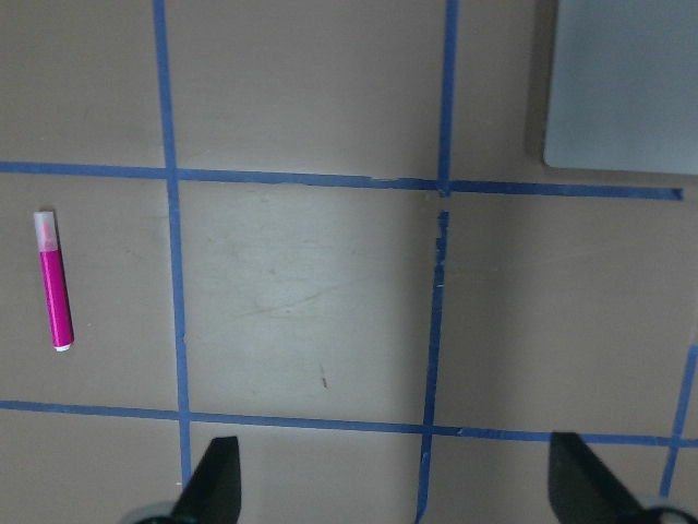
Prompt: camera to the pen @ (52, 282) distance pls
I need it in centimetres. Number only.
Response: 44.8

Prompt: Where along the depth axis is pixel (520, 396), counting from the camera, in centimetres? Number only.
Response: 48.5

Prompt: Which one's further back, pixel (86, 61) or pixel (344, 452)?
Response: pixel (344, 452)

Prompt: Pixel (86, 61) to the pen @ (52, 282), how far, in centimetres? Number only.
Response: 19.1

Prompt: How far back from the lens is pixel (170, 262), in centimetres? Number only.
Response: 45.0

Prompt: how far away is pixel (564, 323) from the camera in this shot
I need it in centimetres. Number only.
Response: 46.2

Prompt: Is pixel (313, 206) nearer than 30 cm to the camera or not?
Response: No

